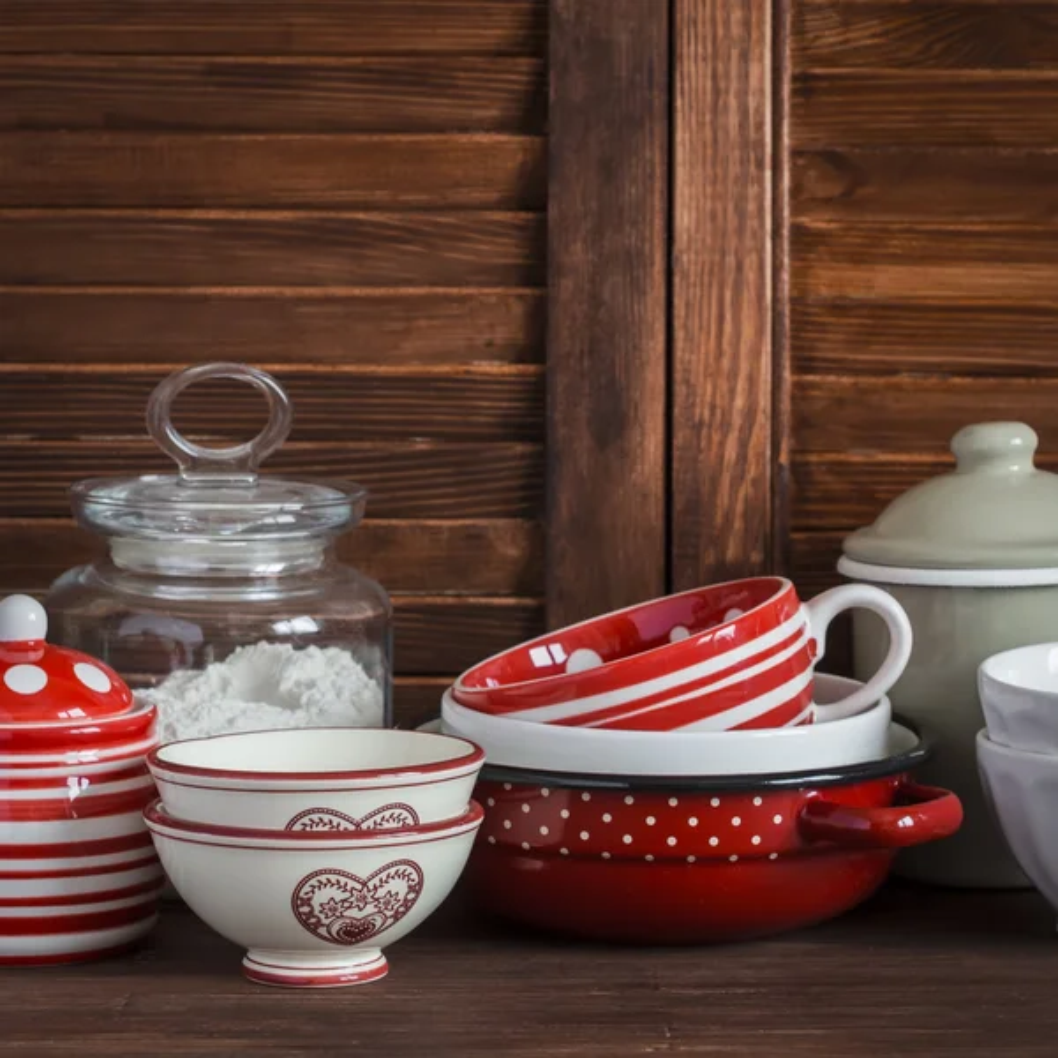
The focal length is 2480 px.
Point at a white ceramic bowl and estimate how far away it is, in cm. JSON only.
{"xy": [678, 743], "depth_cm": 103.6}
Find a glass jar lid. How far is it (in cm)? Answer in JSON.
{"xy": [216, 480], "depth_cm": 116.9}
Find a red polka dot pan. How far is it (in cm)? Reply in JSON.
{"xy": [699, 849], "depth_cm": 103.5}
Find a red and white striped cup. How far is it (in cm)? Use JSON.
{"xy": [688, 662], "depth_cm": 105.4}
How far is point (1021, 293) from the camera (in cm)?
128.4
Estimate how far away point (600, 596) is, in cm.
127.5
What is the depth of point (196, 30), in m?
1.273
